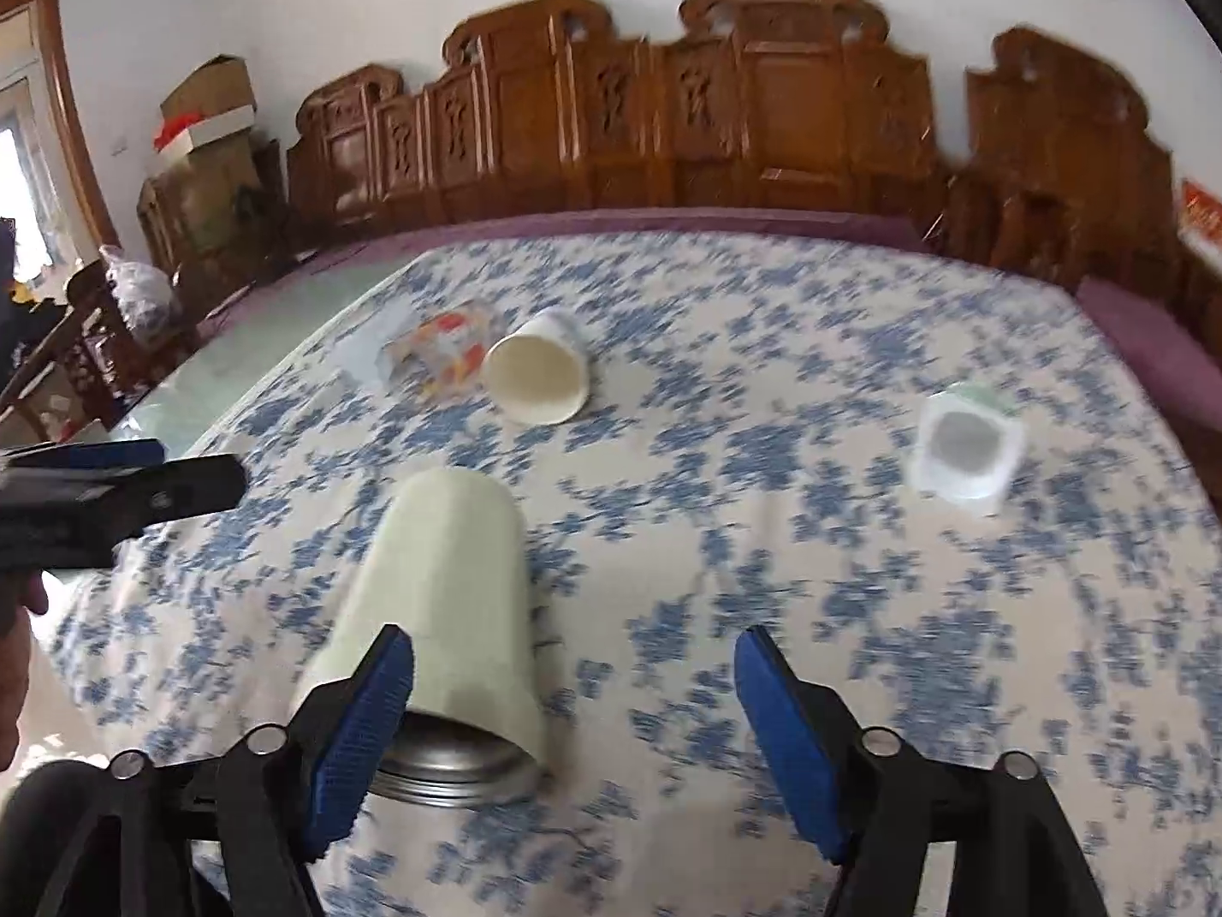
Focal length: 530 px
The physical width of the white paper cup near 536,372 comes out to 7.7 cm.
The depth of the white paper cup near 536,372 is 35.6 cm.
